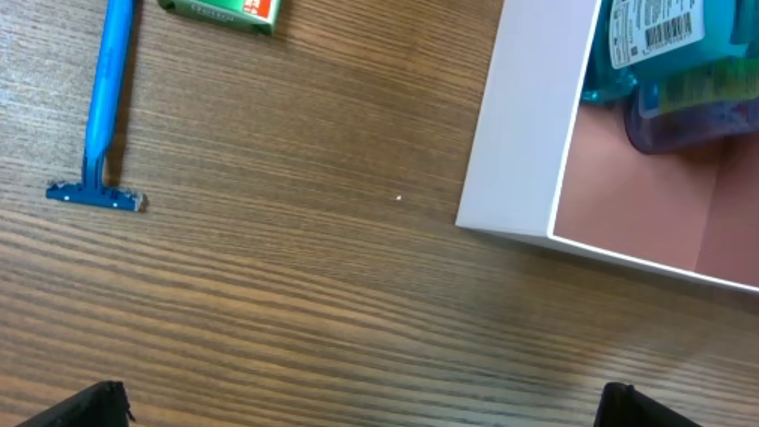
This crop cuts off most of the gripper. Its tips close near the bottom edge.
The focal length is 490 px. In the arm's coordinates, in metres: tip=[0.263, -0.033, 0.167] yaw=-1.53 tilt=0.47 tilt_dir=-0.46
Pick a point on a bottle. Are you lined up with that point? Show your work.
Bottle: at (692, 14)
Where the gripper would land: (284, 278)
Error right in the image ≈ 0.176 m
Error up in the image ≈ 0.129 m
Image right, in the arm's axes = (cos(yaw), sin(yaw)) = (cos(-1.53), sin(-1.53)) = (0.041, -0.999)
Image up, in the arm's axes = (-sin(yaw), cos(yaw)) = (0.999, 0.041)
Move = error right · image right + error up · image up = 0.176 · (0.041, -0.999) + 0.129 · (0.999, 0.041) = (0.136, -0.171) m
Goal = tip + move = (0.263, -0.033) + (0.136, -0.171) = (0.399, -0.204) m
Length of the move = √(0.136² + (-0.171)²) = 0.218 m
Lined up (within 0.02 m)? 0.218 ≥ 0.02, so no
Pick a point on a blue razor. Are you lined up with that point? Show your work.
Blue razor: at (87, 193)
Where the gripper would land: (284, 278)
Error right in the image ≈ -0.096 m
Error up in the image ≈ 0.045 m
Image right, in the arm's axes = (cos(yaw), sin(yaw)) = (cos(-1.53), sin(-1.53)) = (0.041, -0.999)
Image up, in the arm's axes = (-sin(yaw), cos(yaw)) = (0.999, 0.041)
Move = error right · image right + error up · image up = -0.096 · (0.041, -0.999) + 0.045 · (0.999, 0.041) = (0.041, 0.098) m
Goal = tip + move = (0.263, -0.033) + (0.041, 0.098) = (0.304, 0.065) m
Length of the move = √(0.041² + 0.098²) = 0.106 m
Lined up (within 0.02 m)? 0.106 ≥ 0.02, so no
